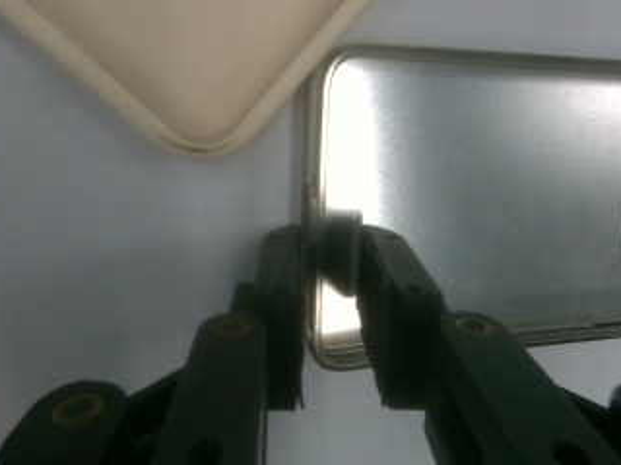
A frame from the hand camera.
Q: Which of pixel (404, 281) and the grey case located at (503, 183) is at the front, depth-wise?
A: Pixel (404, 281).
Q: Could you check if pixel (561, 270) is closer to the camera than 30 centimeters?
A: Yes.
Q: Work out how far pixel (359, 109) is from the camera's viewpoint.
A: Approx. 10.4 centimeters.
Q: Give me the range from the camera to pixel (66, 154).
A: Approx. 8.9 centimeters.
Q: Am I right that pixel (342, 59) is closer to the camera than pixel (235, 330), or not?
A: No.
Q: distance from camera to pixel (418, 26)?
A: Approx. 10.3 centimeters.
